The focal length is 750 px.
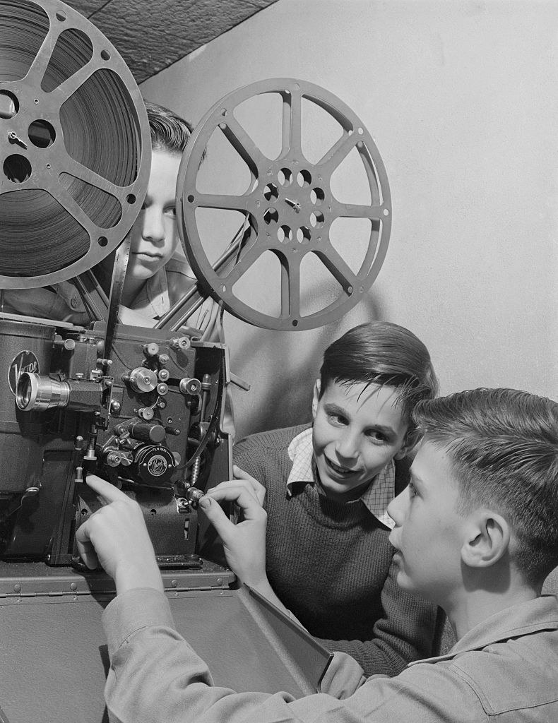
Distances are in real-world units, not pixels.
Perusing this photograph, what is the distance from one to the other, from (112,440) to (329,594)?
63 cm

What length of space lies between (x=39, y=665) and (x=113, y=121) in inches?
33.8

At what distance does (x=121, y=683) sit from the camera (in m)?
0.88

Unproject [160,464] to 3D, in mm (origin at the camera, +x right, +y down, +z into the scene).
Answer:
(-191, 167, 1207)

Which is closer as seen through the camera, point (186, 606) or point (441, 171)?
point (186, 606)

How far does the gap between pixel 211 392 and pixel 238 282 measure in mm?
1230

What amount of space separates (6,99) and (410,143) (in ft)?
3.52

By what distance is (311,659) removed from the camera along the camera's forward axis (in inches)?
39.7

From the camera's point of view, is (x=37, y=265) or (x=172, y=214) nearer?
(x=37, y=265)

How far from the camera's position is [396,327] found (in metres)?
1.56

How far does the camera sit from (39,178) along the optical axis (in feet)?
3.89

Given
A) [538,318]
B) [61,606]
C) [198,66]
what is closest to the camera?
[61,606]

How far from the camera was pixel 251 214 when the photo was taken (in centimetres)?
142

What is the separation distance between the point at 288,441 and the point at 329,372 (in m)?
0.23

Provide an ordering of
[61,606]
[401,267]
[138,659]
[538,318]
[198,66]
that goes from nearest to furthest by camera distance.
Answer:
[138,659] < [61,606] < [538,318] < [401,267] < [198,66]

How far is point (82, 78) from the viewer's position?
1.22 metres

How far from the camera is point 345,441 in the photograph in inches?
57.3

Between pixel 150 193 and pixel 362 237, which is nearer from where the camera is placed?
pixel 150 193

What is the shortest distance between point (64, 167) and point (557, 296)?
3.27 feet

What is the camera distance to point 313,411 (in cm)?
167

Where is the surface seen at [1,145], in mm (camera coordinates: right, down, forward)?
(-424, -330, 1138)

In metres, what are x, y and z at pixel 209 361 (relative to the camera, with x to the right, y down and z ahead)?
(-0.12, 0.00, 1.33)

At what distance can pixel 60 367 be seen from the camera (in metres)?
1.17
